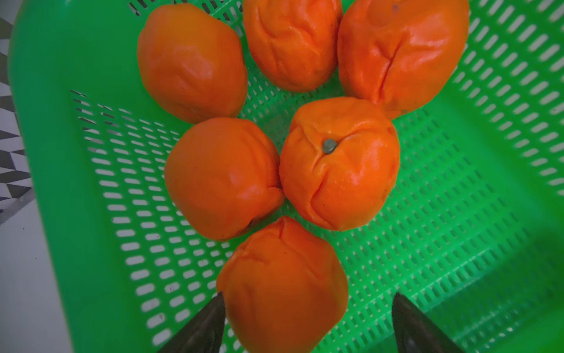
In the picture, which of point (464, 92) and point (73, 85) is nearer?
point (73, 85)

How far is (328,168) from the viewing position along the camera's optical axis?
0.347 feet

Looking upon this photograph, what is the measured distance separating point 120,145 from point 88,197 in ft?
0.14

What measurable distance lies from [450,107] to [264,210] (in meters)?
0.16

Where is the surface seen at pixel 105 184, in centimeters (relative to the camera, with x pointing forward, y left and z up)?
(10.8, 10.5, 0.2)

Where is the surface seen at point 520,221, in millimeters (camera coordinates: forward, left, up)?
(141, -161, -23)

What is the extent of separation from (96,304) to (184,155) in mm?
73

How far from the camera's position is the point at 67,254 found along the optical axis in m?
0.08

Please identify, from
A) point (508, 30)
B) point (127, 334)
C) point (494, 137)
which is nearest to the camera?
point (127, 334)

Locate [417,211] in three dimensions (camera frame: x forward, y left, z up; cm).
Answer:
(15.5, -9.5, -1.7)

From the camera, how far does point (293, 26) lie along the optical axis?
12.9 cm

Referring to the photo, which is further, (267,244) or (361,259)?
(361,259)

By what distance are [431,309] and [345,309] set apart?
0.264 ft

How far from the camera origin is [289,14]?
0.412ft

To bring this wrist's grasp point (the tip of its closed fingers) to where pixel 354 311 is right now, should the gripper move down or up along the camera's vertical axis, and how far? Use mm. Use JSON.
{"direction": "down", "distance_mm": 40}

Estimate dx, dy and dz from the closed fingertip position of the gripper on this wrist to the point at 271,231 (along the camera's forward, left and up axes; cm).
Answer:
(1.6, 1.4, 2.7)

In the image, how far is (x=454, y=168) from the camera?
154 millimetres

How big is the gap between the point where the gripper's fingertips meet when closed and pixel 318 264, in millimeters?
19

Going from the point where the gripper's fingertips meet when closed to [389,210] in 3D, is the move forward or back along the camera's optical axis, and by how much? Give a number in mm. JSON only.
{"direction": "forward", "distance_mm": 64}

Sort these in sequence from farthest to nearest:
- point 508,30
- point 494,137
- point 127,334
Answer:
1. point 494,137
2. point 508,30
3. point 127,334

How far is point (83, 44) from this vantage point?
0.416 ft

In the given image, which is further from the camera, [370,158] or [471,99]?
[471,99]

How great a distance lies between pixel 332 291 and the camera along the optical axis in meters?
0.10

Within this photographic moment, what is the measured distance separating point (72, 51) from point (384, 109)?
0.20m

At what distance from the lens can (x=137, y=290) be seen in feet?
0.31

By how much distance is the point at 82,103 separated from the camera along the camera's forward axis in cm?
12.1

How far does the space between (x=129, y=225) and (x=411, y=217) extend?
188 mm
